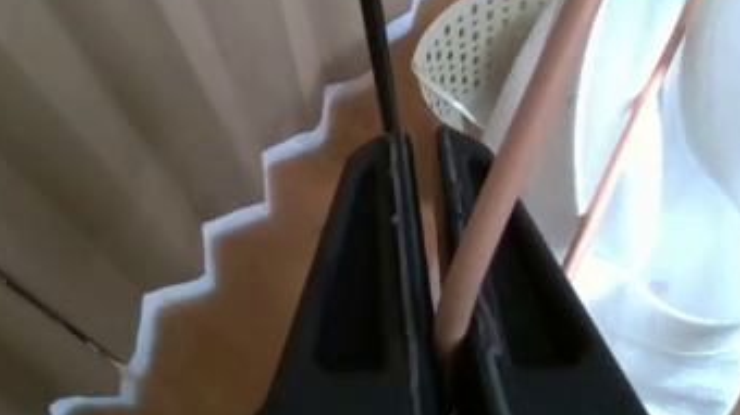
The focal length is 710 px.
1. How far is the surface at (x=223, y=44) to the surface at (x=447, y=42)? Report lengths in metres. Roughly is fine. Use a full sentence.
The 3D distance between the surface at (x=223, y=44) and the surface at (x=447, y=42) comes to 0.4 meters.
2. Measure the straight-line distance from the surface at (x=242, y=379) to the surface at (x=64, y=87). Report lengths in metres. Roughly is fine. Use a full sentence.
As the crow flies, the surface at (x=242, y=379) to the surface at (x=64, y=87) is 0.6 meters.
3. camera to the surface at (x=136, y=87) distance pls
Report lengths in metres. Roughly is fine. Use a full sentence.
The range from the camera to the surface at (x=136, y=87) is 1.0 meters.
